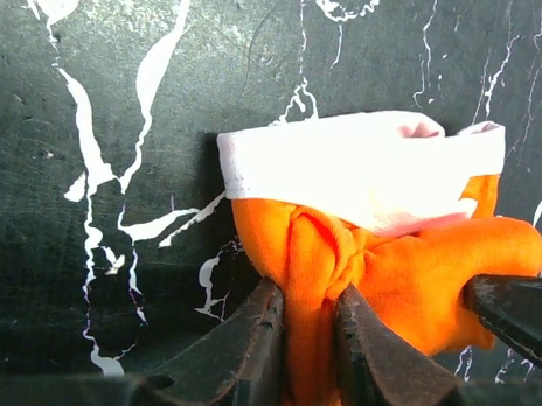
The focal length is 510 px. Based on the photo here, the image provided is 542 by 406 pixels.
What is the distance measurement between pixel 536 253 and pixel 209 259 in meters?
0.11

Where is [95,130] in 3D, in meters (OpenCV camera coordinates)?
(-0.044, -0.018, 0.133)

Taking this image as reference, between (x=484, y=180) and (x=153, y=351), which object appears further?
(x=484, y=180)

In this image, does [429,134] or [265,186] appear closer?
[265,186]

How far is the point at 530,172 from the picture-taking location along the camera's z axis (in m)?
0.23

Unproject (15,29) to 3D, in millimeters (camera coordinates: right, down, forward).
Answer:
(-57, -39, 121)

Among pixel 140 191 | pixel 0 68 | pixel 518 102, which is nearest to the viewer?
pixel 0 68

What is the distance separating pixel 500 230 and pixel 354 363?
0.10 m

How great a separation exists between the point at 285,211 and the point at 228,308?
0.04 m

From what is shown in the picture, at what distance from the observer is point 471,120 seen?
198mm

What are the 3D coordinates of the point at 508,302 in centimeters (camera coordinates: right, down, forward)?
(6.9, 2.9, 14.0)

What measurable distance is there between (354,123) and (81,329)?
0.10m

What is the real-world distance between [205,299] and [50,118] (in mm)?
67

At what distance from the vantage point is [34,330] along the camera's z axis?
13.6 centimetres

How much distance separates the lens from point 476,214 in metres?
0.17

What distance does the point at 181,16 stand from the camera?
0.14 m

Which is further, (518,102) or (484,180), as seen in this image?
(518,102)

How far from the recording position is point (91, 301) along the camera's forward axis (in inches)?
5.59

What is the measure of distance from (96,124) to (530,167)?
0.19 metres

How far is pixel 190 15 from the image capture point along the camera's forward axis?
0.14 metres

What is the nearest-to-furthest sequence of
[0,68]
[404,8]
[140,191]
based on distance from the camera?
[0,68] < [140,191] < [404,8]

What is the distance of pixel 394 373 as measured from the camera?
0.254 feet

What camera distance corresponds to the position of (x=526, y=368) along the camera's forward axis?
264 millimetres
